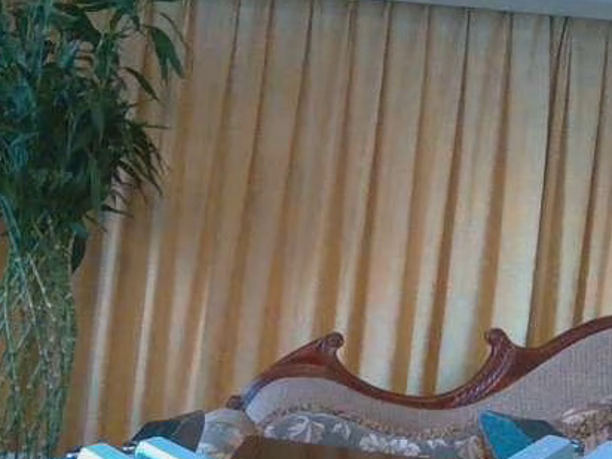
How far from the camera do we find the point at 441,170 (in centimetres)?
258.9

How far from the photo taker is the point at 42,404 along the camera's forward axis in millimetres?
2023

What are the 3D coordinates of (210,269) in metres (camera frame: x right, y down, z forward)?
(-0.425, 0.181, 2.608)

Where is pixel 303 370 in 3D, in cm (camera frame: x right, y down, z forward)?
(-0.7, 48.6, 198.0)

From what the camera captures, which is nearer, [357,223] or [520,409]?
[520,409]

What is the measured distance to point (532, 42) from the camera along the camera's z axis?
262.0cm

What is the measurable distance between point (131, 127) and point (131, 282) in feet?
2.651

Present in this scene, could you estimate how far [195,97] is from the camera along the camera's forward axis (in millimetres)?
2699

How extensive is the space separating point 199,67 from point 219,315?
111.7cm

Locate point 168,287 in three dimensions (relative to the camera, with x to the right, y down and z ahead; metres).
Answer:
(-0.611, 0.260, 2.607)

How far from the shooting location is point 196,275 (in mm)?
2611

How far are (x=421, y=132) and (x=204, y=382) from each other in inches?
57.50

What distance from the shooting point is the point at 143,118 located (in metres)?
2.667

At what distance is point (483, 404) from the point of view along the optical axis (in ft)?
6.312

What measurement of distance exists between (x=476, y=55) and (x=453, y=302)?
1089 millimetres

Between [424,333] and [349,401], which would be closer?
[349,401]

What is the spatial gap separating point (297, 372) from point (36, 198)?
103.5 centimetres

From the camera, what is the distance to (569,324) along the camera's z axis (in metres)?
2.491

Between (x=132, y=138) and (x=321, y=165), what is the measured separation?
0.865 meters

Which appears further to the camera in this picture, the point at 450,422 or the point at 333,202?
the point at 333,202

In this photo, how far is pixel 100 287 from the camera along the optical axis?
2.607 metres
